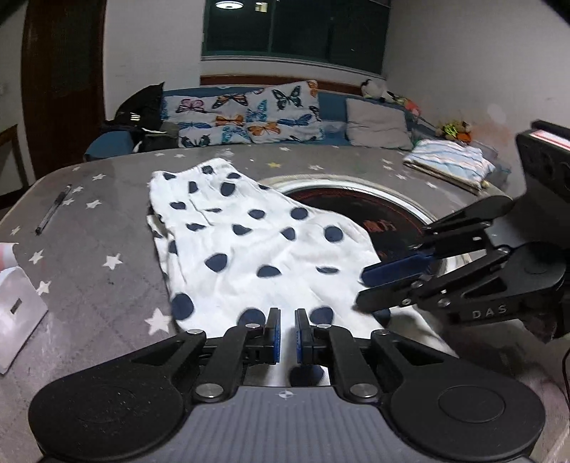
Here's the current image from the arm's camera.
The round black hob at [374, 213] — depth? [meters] Looks like 0.359 metres.
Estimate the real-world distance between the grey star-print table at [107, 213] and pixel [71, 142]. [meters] Roughly 2.255 metres in a straight line.
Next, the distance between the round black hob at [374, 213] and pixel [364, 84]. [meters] approx 2.330 metres
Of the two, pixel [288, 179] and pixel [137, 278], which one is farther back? Pixel [288, 179], I'd say.
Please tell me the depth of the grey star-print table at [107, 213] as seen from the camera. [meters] 0.298 metres.
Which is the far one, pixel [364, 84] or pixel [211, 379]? Pixel [364, 84] sits farther back.
